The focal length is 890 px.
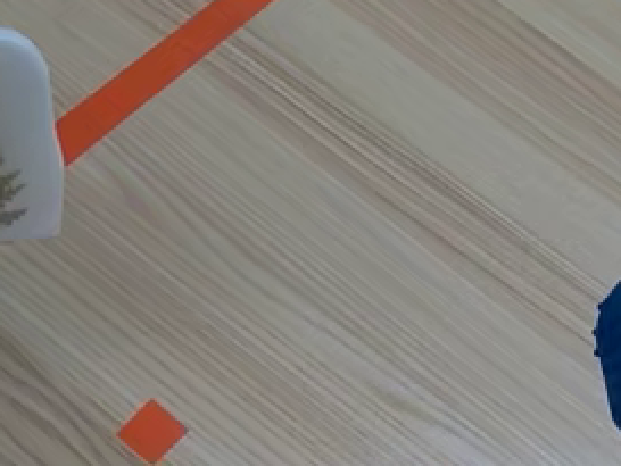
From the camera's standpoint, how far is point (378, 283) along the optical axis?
0.393 metres

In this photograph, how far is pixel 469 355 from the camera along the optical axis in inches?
15.18

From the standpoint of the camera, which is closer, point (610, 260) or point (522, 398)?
point (522, 398)

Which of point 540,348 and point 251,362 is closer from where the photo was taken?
point 251,362

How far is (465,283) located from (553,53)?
16.8cm

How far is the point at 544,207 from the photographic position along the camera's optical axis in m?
0.439

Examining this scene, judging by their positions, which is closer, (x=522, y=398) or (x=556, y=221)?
(x=522, y=398)

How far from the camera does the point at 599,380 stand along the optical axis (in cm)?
39.6

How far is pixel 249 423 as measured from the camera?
0.345m

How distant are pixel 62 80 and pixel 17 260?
0.311 ft

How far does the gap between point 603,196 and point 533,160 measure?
40 mm

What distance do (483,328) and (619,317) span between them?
0.290 meters

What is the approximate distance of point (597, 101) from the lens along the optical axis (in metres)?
0.487

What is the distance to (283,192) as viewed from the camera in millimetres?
405

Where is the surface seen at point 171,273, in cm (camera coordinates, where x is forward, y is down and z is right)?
(37.0, 1.7, -5.7)

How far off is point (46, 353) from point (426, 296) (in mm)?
163

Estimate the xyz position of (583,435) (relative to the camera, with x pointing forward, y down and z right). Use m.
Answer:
(0.379, 0.087, 0.118)

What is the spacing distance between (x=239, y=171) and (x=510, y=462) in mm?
173

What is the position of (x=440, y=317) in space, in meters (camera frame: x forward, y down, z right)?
(0.392, 0.037, 0.057)

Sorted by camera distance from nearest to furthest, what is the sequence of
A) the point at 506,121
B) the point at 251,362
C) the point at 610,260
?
the point at 251,362 < the point at 610,260 < the point at 506,121

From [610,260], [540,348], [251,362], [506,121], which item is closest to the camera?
[251,362]

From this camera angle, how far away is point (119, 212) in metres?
0.379

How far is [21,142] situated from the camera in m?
0.304
